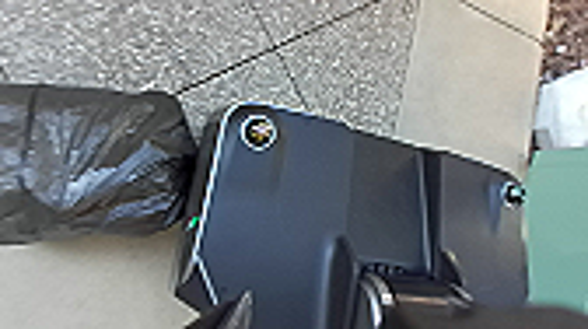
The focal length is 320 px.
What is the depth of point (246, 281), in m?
0.455
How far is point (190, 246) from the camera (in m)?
0.454
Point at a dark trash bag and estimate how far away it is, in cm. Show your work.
Location: (99, 148)
Endpoints: (98, 92), (98, 229)
Span in pixels = 229 − 92 = 137 px
Real span ≈ 21.5 cm
Distance = focal length × real span ÷ span in pixels = 320 × 21.5 ÷ 137 = 50.2 cm
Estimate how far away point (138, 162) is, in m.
0.491
